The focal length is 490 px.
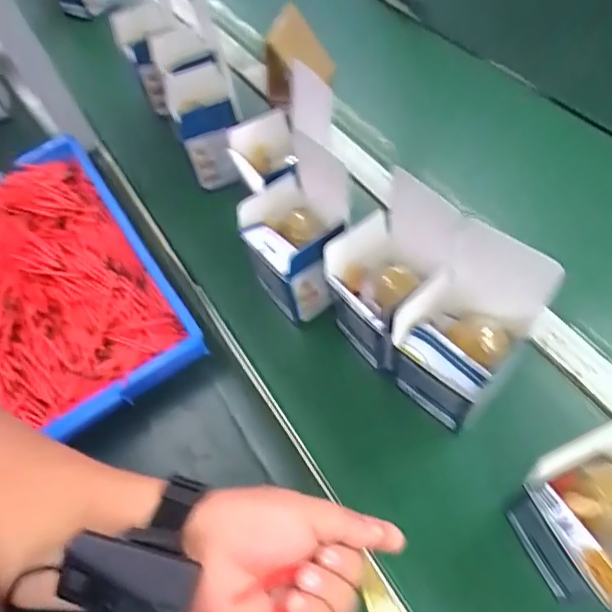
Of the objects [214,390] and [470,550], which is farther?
[214,390]

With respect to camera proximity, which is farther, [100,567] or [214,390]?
[214,390]

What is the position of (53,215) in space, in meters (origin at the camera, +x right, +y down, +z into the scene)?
(-0.328, -0.118, 0.637)

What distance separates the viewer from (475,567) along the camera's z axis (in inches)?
17.07

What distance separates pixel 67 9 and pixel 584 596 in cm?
123.9

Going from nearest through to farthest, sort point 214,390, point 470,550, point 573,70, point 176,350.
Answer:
point 470,550
point 176,350
point 214,390
point 573,70

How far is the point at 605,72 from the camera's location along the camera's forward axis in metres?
1.09

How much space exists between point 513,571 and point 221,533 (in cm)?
28.3

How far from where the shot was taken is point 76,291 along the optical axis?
23.01 inches

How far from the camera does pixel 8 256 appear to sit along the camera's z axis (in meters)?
0.61

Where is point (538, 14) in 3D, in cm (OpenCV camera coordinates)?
(46.3, -58.0, 97.6)

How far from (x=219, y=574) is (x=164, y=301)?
331mm

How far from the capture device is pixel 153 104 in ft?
2.63

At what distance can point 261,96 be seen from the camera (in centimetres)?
82.5

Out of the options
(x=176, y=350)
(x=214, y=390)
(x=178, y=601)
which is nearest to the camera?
(x=178, y=601)

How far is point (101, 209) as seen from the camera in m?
0.64

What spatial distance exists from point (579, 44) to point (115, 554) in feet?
4.08

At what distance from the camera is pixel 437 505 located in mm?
454

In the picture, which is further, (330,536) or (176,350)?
(176,350)

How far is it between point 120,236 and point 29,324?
148 millimetres

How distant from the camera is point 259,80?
84.0cm

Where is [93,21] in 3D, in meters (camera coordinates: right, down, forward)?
(-0.427, -0.569, 0.983)

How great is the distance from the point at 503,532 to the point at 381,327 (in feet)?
0.69
